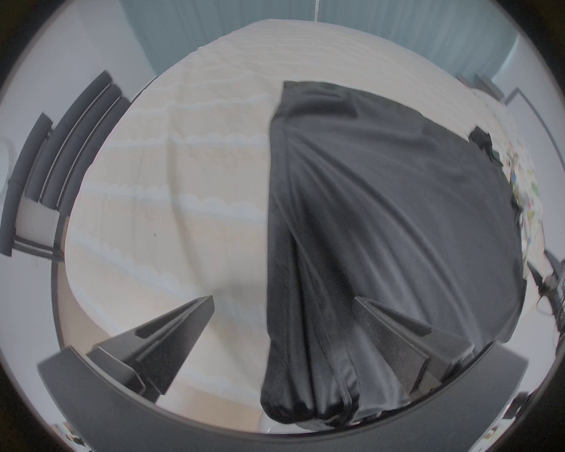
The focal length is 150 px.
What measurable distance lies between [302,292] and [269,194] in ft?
0.257

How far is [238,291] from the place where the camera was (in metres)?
0.105

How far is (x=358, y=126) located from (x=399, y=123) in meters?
0.071

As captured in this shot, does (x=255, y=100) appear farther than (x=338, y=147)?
Yes

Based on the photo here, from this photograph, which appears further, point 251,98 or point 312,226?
point 251,98

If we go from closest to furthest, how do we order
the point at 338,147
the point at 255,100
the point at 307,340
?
1. the point at 307,340
2. the point at 338,147
3. the point at 255,100

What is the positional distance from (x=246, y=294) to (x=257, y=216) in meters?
0.059

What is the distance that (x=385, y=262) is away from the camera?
10.7 centimetres

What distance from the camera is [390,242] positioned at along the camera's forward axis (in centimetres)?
11.1

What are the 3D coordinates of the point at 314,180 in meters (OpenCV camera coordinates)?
(0.027, -0.038, 0.124)

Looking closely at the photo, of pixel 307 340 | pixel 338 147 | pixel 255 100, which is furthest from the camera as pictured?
pixel 255 100

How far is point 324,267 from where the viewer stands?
10.6 centimetres

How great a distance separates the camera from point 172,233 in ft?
0.378

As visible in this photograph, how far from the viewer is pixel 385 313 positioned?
0.064m

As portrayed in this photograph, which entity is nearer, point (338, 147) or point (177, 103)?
point (338, 147)

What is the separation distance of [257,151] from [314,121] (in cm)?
7.0

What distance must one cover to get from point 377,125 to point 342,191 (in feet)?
0.355

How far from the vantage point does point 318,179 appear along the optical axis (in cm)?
12.5

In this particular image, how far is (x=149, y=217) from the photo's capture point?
0.119 meters

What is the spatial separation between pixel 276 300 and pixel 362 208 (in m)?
0.100

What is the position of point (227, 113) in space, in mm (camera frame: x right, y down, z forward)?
(-65, -135, 153)

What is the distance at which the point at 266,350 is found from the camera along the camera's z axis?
0.093m

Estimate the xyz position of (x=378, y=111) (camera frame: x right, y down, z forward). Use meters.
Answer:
(0.124, -0.146, 0.146)
